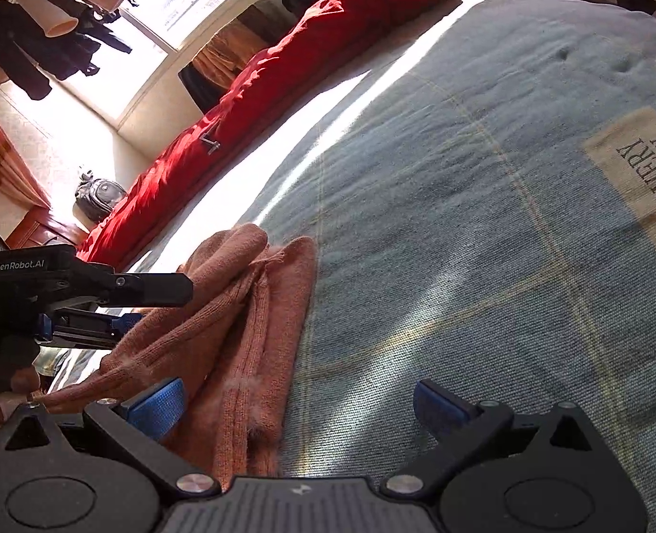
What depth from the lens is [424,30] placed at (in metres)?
0.525

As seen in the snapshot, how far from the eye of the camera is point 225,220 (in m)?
0.517

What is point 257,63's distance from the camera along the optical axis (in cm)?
83.3

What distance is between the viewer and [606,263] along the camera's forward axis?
0.422 feet

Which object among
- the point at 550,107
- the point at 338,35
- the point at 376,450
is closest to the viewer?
the point at 376,450

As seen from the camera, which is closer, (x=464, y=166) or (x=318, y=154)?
(x=464, y=166)

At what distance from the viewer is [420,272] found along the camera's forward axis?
204 mm

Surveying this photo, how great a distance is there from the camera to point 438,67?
14.89 inches

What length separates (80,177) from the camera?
1884 mm

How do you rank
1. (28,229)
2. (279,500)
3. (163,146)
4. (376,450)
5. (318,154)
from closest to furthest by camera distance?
(279,500) < (376,450) < (318,154) < (28,229) < (163,146)

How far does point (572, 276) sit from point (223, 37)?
1.913 metres

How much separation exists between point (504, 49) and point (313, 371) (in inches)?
15.19

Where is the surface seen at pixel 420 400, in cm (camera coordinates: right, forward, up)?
(3.4, 11.8, -4.7)

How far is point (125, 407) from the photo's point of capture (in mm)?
79

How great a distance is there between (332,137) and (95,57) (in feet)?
8.452

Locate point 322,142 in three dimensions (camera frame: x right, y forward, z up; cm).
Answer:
(-0.5, 43.9, 16.0)

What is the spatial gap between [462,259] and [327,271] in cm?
10.2

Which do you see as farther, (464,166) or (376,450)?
(464,166)

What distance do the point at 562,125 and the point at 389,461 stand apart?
236mm

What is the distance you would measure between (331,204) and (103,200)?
2.009m

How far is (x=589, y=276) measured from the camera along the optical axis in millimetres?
132

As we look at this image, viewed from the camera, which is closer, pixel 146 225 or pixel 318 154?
pixel 318 154

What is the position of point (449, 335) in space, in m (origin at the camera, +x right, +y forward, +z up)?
(0.060, 0.165, -0.033)
